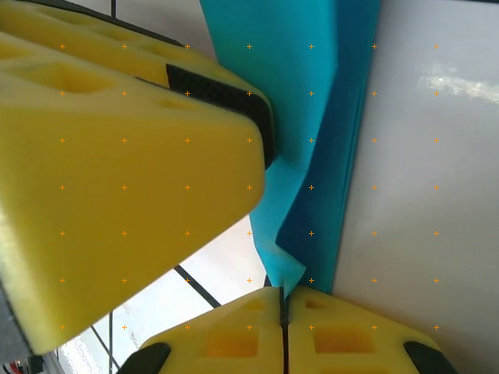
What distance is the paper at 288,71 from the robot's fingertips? I estimate 0.06 m.
